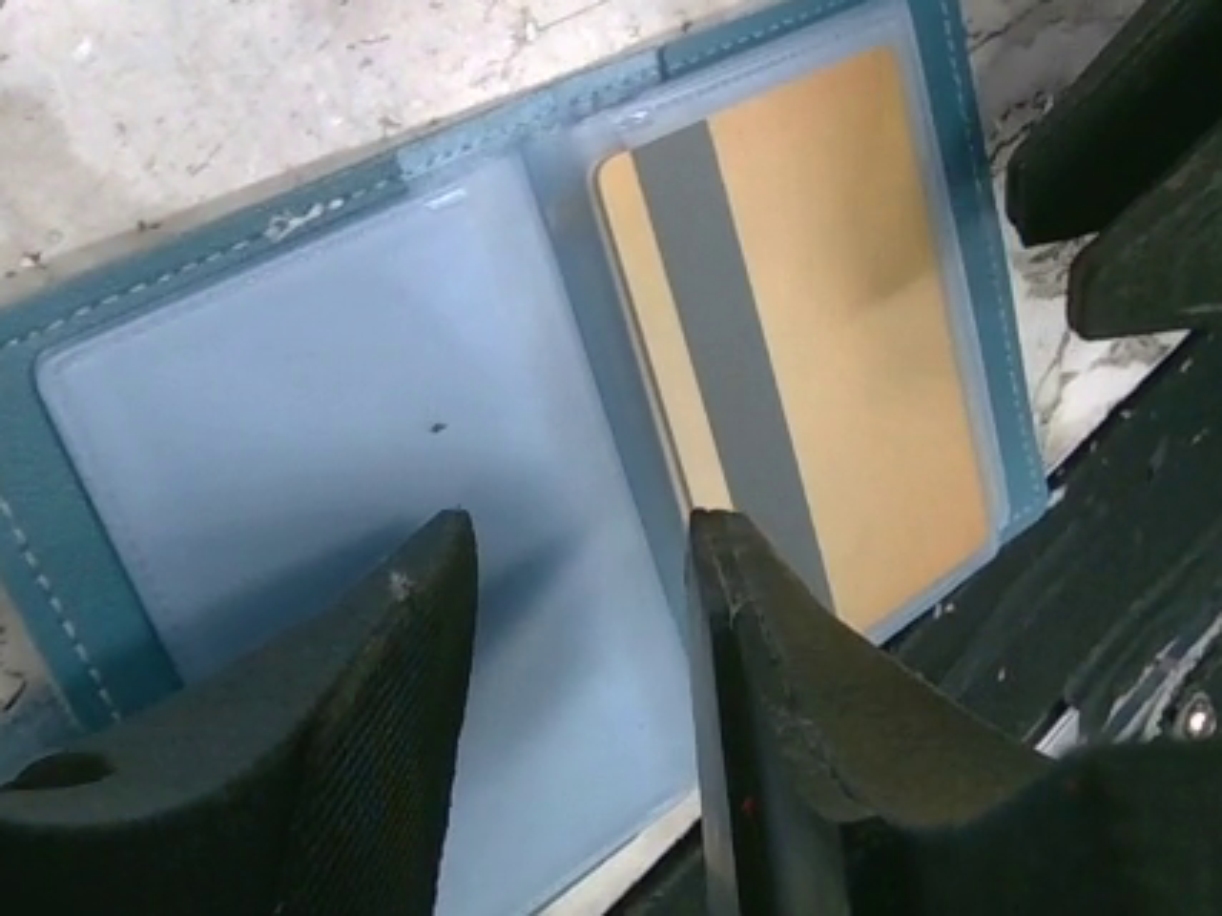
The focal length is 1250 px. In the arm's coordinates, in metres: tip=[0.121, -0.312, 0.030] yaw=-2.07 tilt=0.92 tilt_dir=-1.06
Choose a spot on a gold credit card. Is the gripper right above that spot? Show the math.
Gold credit card: pixel (768, 221)
Where the gripper would land: (521, 513)
Error right in the image ≈ 0.038 m
Error up in the image ≈ 0.037 m
Image right, in the arm's axes = (cos(yaw), sin(yaw)) = (cos(-2.07), sin(-2.07)) = (-0.479, -0.878)
Image up, in the arm's axes = (-sin(yaw), cos(yaw)) = (0.878, -0.479)
Move = error right * image right + error up * image up = 0.038 * (-0.479, -0.878) + 0.037 * (0.878, -0.479) = (0.014, -0.051) m
Goal = tip + move = (0.121, -0.312) + (0.014, -0.051) = (0.135, -0.363) m
Length of the move = sqrt(0.014^2 + (-0.051)^2) = 0.053 m
Lined up (within 0.02 m)? 0.053 >= 0.02, so no
